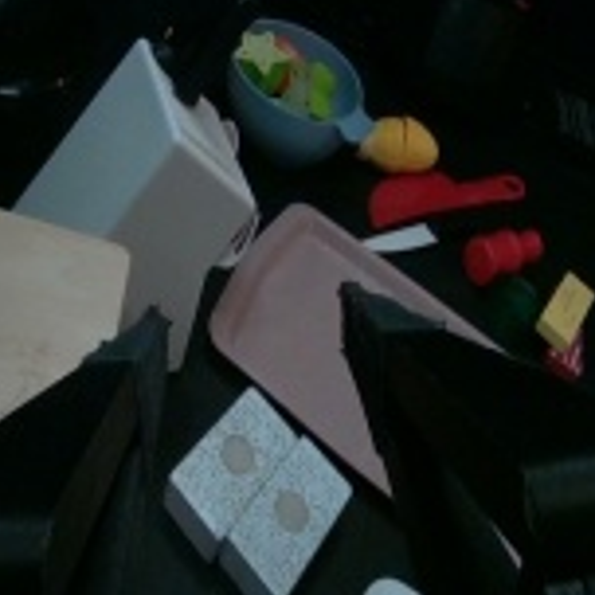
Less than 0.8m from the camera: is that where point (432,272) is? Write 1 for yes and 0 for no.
1
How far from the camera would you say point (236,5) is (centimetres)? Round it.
It's about 31cm away.
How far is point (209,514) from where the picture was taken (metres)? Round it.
The camera is 0.32m from point (209,514).
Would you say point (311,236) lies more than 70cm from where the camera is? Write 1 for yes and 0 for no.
0
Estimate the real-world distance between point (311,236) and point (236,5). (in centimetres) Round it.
I'd say 21cm.
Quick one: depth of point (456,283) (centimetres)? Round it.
Depth: 53cm.
